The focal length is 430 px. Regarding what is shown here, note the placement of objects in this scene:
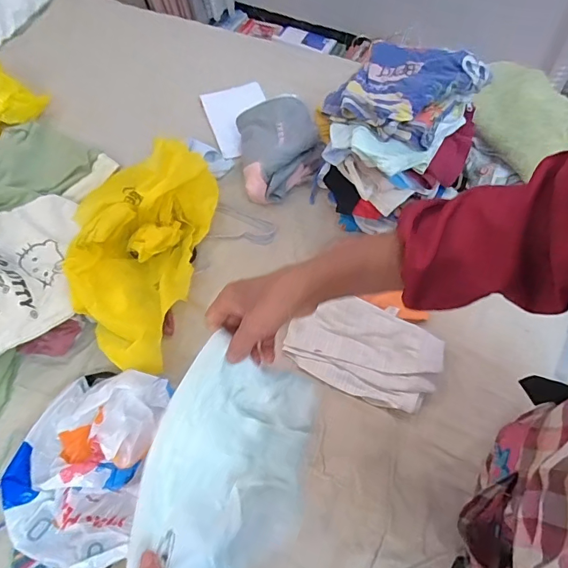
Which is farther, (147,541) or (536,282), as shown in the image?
(147,541)

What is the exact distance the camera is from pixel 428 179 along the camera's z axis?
0.68 metres

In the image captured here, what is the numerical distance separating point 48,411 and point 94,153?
0.56 meters

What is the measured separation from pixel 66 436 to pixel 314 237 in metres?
0.55

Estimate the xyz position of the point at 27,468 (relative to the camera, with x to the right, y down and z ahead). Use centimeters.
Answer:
(-36.5, 26.3, 62.2)

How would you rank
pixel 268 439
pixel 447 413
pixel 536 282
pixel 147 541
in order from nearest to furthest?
pixel 536 282 < pixel 147 541 < pixel 268 439 < pixel 447 413

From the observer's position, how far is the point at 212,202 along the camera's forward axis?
32.77 inches

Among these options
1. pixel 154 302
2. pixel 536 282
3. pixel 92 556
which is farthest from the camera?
pixel 154 302

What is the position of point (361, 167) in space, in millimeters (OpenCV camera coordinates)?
(128, -190, 694)

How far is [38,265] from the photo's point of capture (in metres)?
0.82

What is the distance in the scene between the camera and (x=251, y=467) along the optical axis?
0.50 m

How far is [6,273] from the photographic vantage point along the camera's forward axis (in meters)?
0.75

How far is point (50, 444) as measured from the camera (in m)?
0.65

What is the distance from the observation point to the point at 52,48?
1.31 m

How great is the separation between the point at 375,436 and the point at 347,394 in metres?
0.08

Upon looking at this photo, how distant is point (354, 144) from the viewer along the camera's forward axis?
64.7cm

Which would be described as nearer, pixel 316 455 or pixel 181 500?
pixel 181 500

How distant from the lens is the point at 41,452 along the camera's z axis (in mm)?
642

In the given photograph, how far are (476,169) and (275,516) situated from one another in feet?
2.18

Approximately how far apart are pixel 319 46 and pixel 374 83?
5.210 ft

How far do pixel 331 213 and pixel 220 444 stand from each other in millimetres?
527

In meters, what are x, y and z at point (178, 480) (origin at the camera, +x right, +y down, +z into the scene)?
(-0.108, 0.201, 0.442)

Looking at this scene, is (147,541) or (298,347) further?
(298,347)
